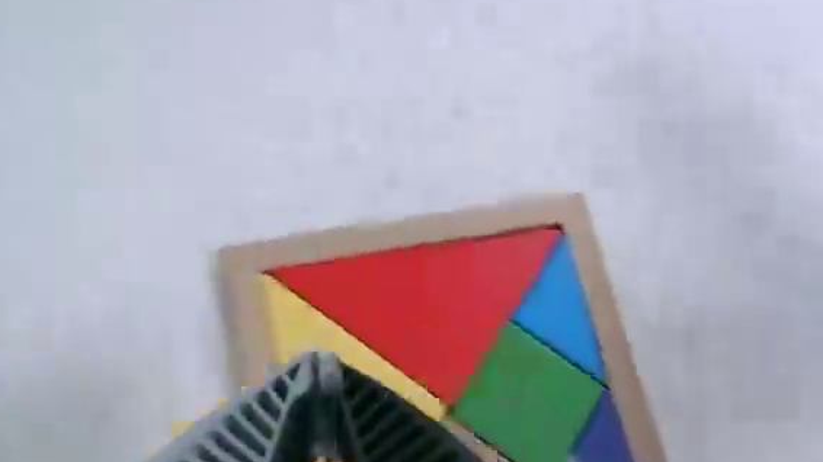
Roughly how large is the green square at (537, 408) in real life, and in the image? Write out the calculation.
Physical size ≈ 3.3 cm
Opposite edges: (480, 371), (577, 435)
Size in pixels = sqrt((577 - 480)^2 + (435 - 371)^2) = 116 px
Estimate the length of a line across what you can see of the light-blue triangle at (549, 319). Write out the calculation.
Physical size ≈ 2.1 cm
Opposite edges: (522, 327), (587, 308)
Size in pixels = sqrt((587 - 522)^2 + (327 - 308)^2) = 68 px
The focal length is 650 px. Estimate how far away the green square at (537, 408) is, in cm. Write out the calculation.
Depth = focal length * physical size / size in pixels = 650 * 3.3 / 116 = 18.5 cm
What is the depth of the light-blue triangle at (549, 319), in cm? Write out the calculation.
Depth = focal length * physical size / size in pixels = 650 * 2.1 / 68 = 20.1 cm
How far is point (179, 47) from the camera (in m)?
0.23
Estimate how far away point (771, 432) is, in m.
0.20
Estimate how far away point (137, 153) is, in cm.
21.7
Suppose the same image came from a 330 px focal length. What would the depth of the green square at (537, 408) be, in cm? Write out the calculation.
Depth = focal length * physical size / size in pixels = 330 * 3.3 / 116 = 9.4 cm
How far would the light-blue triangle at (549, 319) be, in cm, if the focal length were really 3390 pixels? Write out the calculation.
Depth = focal length * physical size / size in pixels = 3390 * 2.1 / 68 = 104.7 cm
